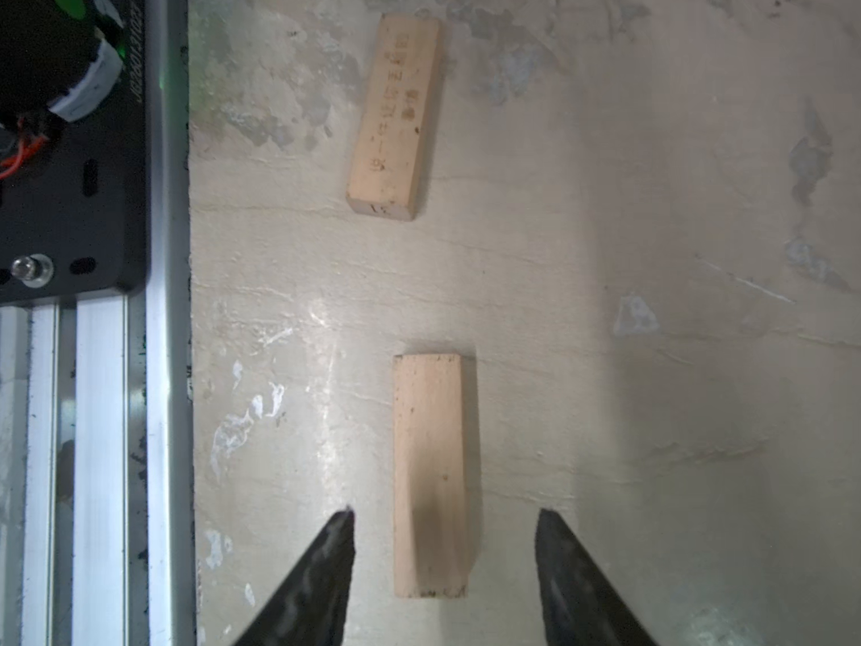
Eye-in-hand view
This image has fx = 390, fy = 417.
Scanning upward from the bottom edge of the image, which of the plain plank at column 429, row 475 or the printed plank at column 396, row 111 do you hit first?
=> The plain plank.
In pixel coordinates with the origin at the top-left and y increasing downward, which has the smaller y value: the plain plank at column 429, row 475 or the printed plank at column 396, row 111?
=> The printed plank.
